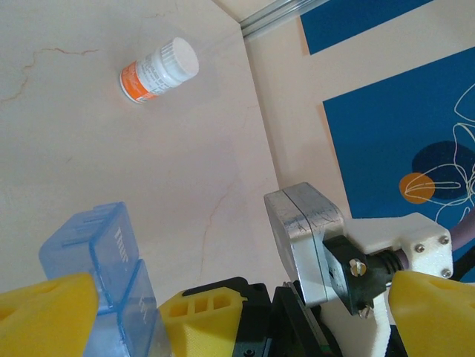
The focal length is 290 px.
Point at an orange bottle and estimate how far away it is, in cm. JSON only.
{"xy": [158, 71], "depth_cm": 29.6}
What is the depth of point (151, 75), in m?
0.301
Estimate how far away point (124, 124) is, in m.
0.314
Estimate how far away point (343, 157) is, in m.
0.634
